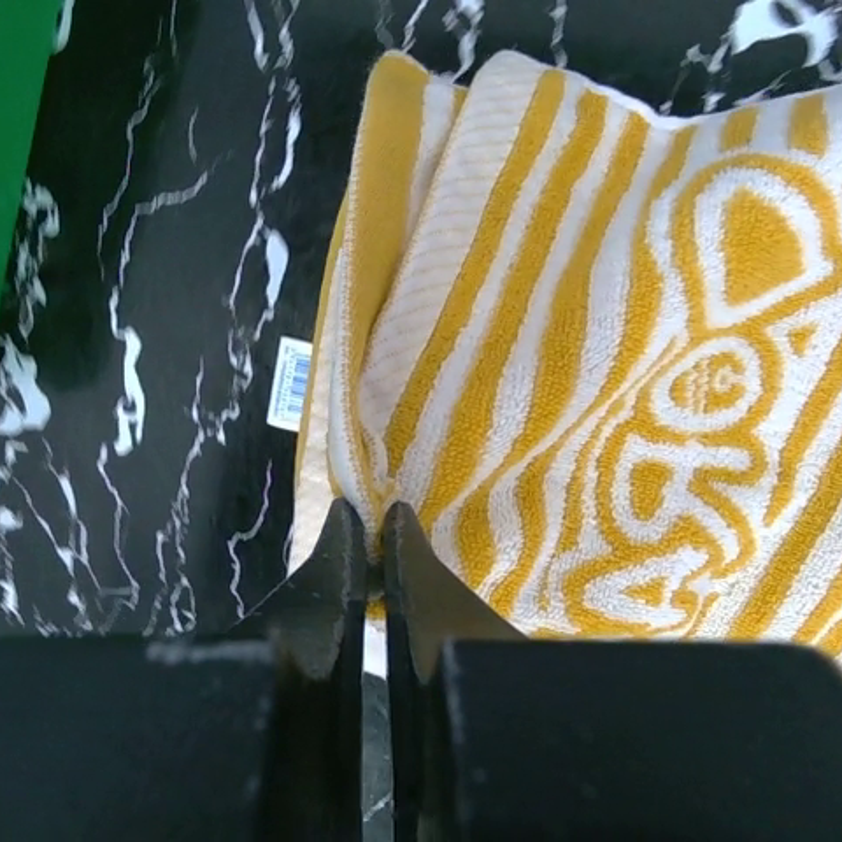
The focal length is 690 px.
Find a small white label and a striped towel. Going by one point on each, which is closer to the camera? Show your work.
Small white label: pixel (293, 360), depth ≈ 26.1 cm
Striped towel: pixel (628, 341), depth ≈ 20.7 cm
Depths: 20.7 < 26.1
Answer: striped towel
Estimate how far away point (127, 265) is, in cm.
27.0
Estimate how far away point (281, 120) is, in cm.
24.2
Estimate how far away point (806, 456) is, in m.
0.21
